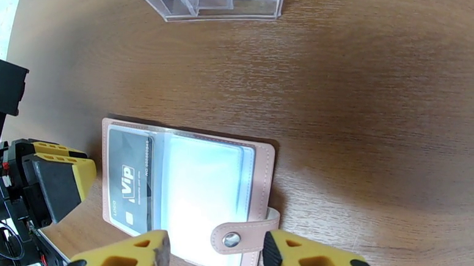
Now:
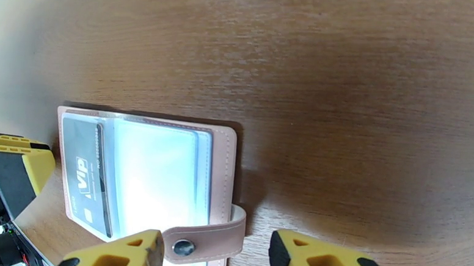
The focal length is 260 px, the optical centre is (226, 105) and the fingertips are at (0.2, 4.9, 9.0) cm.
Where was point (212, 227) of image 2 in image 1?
[254, 223]
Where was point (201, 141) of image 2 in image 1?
[246, 155]
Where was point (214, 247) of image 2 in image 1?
[254, 240]
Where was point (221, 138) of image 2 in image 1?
[262, 153]
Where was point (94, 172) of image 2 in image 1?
[142, 179]
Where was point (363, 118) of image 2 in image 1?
[373, 139]
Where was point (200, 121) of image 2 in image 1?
[244, 138]
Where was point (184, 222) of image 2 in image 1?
[230, 220]
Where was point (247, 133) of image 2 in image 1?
[282, 149]
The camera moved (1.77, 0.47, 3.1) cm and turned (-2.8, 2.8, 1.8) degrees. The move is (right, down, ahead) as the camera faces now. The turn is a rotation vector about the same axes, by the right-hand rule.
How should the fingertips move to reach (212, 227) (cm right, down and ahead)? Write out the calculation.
Same point in image 1: (254, 223)
Lens distortion: too large to triangulate
Depth ≈ 10.5 cm
Right of the camera ≈ -0.6 cm
Down from the camera ≈ 5.4 cm
From the fingertips = (right, down, depth) - fingertips = (-0.6, 5.4, 10.5) - (0.2, 4.9, 9.0) = (-0.8, 0.5, 1.5) cm
Would the fingertips close on that exact spot? maybe
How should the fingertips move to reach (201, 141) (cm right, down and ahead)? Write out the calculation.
Same point in image 1: (246, 155)
Lens distortion: small
With the camera's turn undone = (246, 155) rotated by (2.8, -2.8, -1.8) degrees = (234, 141)
Parallax in x = 234 - 201 = 33 px
Pixels from centre = 234 - 226 = 8 px
Depth = (focal length · move right - pixels from centre · move ahead) / parallax = (260 · 1.77 - 8 · 3.1) / 33 = (460.2 - 24.8) / 33 = 435.4 / 33 = 13.2 cm
Right of the camera = (x - centre x) · depth / focal length = (201 - 226) · 13.2 / 260 = -1.3 cm
Down from the camera = (y - centre y) · depth / focal length = (141 - 105) · 13.2 / 260 = 1.8 cm
From the fingertips = (right, down, depth) - fingertips = (-1.3, 1.8, 13.2) - (0.2, 4.9, 9.0) = (-1.5, -3.1, 4.2) cm
Would the fingertips close on that exact spot? no
